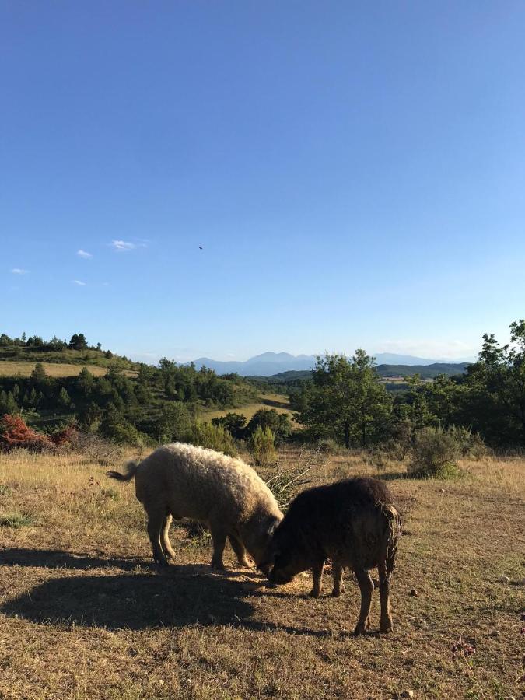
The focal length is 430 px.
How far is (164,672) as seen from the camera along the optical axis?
398 centimetres

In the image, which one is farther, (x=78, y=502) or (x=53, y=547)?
(x=78, y=502)

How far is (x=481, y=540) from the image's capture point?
27.8ft

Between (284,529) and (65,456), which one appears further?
(65,456)

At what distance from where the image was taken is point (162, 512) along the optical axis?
6.88 metres

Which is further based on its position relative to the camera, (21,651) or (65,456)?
(65,456)

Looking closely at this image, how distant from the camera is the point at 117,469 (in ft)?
48.4

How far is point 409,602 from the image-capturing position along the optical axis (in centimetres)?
579

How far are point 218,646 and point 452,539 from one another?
589cm

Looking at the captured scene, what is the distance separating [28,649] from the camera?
4.14 metres

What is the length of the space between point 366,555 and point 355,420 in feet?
90.9

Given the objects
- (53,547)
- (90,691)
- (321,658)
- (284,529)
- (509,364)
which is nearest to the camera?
(90,691)

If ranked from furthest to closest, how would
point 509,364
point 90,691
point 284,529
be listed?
point 509,364
point 284,529
point 90,691

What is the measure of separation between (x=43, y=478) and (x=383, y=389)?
26181mm

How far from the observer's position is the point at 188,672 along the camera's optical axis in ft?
13.2

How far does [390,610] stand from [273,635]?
5.00ft

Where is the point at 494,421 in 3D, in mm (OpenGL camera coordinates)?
(17263, -5358, -31656)

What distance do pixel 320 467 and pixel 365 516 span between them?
11870mm

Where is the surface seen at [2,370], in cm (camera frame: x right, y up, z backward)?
(-4397, -349, -7194)

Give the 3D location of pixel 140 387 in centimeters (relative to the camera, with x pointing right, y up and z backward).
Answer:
(-2033, -628, -7075)

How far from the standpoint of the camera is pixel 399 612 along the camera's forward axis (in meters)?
5.49

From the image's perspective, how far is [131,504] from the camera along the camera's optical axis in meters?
10.0

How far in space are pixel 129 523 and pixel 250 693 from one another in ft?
18.2
